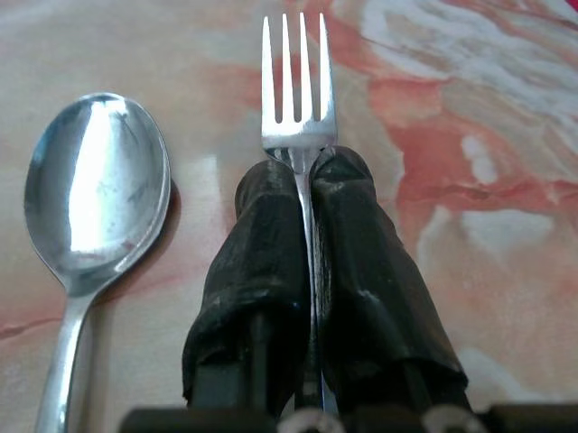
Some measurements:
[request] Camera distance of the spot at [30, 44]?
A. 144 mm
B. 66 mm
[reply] A
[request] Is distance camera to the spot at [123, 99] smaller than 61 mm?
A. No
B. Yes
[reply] A
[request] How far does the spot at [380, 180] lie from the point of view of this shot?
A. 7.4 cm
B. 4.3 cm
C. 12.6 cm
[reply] C
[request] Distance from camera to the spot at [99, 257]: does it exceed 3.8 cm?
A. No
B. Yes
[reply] B
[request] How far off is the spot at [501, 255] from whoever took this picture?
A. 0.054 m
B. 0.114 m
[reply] B
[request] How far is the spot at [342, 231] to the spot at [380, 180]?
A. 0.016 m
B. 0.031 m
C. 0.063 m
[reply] C
